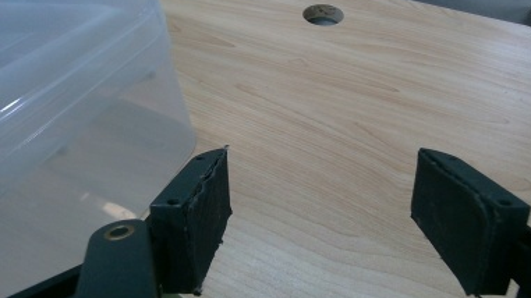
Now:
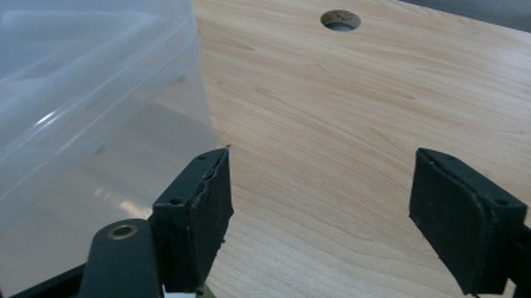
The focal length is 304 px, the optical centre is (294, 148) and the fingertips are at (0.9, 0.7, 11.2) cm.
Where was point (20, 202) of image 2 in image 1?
out of view
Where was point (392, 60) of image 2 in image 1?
[376, 53]
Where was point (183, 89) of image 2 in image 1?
[154, 86]
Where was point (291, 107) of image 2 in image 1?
[273, 104]
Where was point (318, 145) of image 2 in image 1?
[301, 141]
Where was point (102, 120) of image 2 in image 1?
[62, 117]
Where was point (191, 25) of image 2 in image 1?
[159, 19]
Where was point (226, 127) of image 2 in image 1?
[206, 125]
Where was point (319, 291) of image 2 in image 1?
[303, 290]
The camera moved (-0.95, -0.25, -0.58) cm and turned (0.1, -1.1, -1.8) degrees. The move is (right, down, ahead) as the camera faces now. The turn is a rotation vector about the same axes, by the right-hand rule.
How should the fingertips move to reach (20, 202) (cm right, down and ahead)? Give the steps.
In image 1: out of view, so can't triangulate
Depth by eye ≈ 11.3 cm
Right of the camera = (x - centre x) × depth / focal length = (20 - 294) × 11.3 / 304 = -10.2 cm
Down from the camera = (y - centre y) × depth / focal length = (202 - 148) × 11.3 / 304 = 2.0 cm
Offset = (right, down, depth) - fingertips = (-10.2, 2.0, 11.3) - (0.9, 0.7, 11.2) = (-11.1, 1.3, 0.1) cm
Would the fingertips close on that exact spot? no
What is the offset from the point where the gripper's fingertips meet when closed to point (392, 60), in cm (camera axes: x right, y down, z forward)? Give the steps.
In image 1: (376, 53)
Lens distortion: small
Corrected for the turn = (376, 53) rotated by (-0.1, 1.1, 1.8) degrees = (385, 56)
Shift in x = 385 - 392 = -7 px, too small to triangulate
Depth by eye ≈ 32.6 cm
Right of the camera = (x - centre x) × depth / focal length = (392 - 294) × 32.6 / 304 = 10.5 cm
Down from the camera = (y - centre y) × depth / focal length = (60 - 148) × 32.6 / 304 = -9.4 cm
Offset = (right, down, depth) - fingertips = (10.5, -9.4, 32.6) - (0.9, 0.7, 11.2) = (9.6, -10.1, 21.4) cm
Would the fingertips close on that exact spot? no
